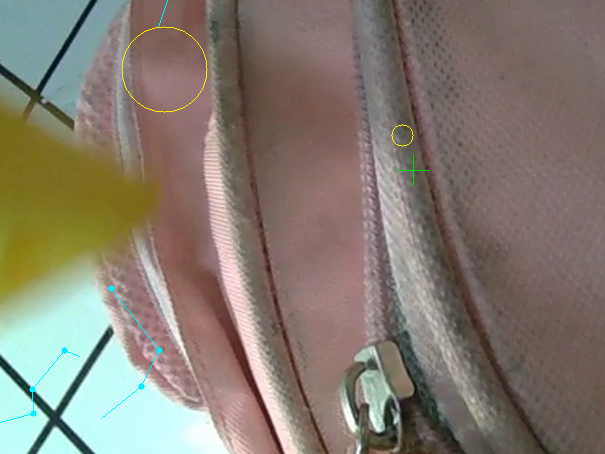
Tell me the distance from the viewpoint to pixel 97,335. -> 25.9 centimetres
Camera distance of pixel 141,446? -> 24.2 centimetres
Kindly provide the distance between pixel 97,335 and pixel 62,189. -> 19.2 centimetres
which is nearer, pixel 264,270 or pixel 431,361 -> pixel 431,361
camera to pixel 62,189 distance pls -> 8.1 centimetres
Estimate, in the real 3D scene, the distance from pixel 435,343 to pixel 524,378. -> 1.1 centimetres
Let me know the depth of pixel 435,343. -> 7.1 centimetres
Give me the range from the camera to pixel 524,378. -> 6.9 centimetres
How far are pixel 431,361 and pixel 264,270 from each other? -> 4.5 centimetres
